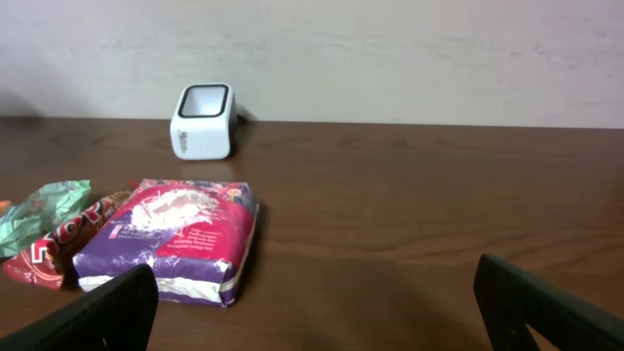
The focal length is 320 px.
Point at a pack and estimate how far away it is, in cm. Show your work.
Position in the image: (175, 237)
Endpoints: (101, 230), (249, 246)
Apparent span = sqrt((249 - 101)**2 + (246 - 230)**2) = 149 px
Real span ~ 12.9 cm
Distance = focal length * real span / apparent span = 320 * 12.9 / 149 = 27.7 cm
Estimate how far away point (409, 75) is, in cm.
55.4
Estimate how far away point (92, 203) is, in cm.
40.5
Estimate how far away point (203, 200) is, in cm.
29.8
